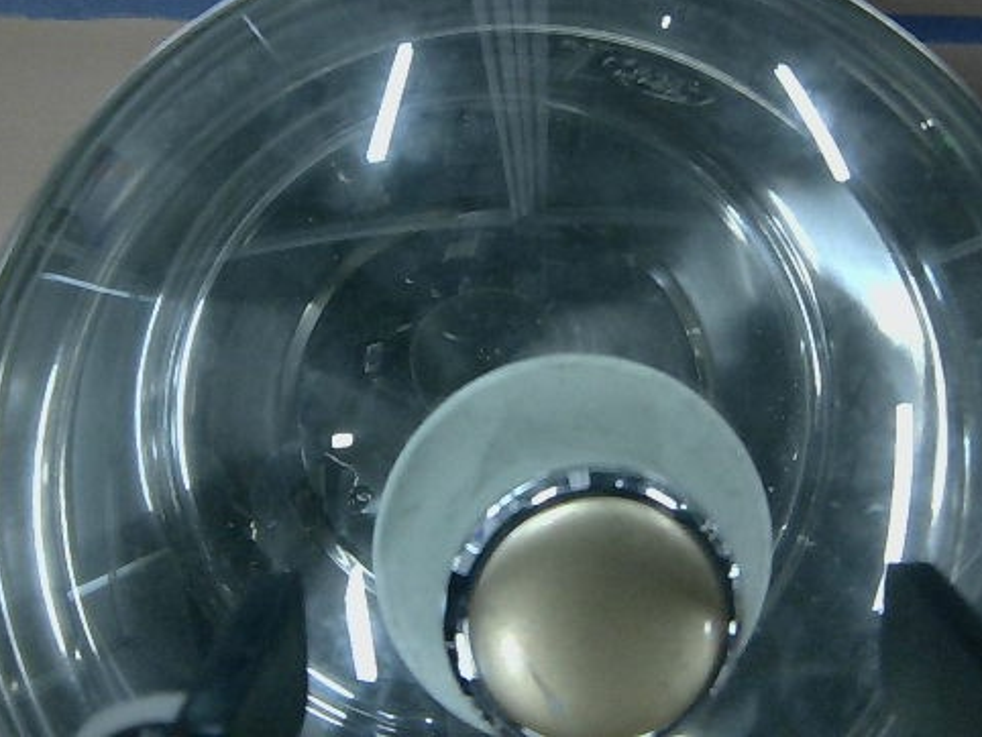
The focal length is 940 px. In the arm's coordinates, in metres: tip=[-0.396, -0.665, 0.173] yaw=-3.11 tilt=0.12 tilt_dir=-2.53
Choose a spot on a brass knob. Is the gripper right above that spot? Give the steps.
Brass knob: at (599, 613)
Where the gripper would land: (585, 589)
Gap right in the image ≈ -0.002 m
Gap up in the image ≈ 0.006 m (measured in the arm's xy plane; from this camera angle, the point appears below the landing spot)
Image right, in the arm's axes = (cos(yaw), sin(yaw)) = (cos(-3.11), sin(-3.11)) = (-1.000, -0.032)
Image up, in the arm's axes = (-sin(yaw), cos(yaw)) = (0.032, -1.000)
Move = gap right × image right + gap up × image up = -0.002 × (-1.000, -0.032) + 0.006 × (0.032, -1.000) = (0.002, -0.006) m
New position = tip + move = (-0.396, -0.665) + (0.002, -0.006) = (-0.394, -0.671) m
Length of the move = √(0.002² + (-0.006)²) = 0.006 m
Lined up (within 0.02 m)? 0.006 < 0.02, so yes
